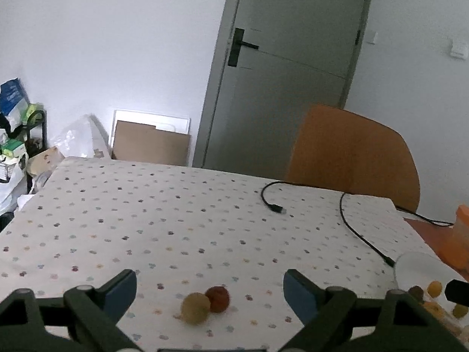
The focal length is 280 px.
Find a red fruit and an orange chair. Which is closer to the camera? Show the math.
Red fruit: at (217, 299), depth ≈ 24.4 cm
Orange chair: at (353, 155), depth ≈ 73.8 cm
Compare the depths: 24.4 < 73.8
Closer to the camera: red fruit
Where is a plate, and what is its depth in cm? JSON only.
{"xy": [415, 268], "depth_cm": 32.2}
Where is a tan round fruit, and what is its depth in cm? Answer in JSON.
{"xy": [196, 307], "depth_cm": 22.7}
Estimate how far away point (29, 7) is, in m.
1.102
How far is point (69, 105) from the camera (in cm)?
148.2
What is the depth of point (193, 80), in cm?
149.9
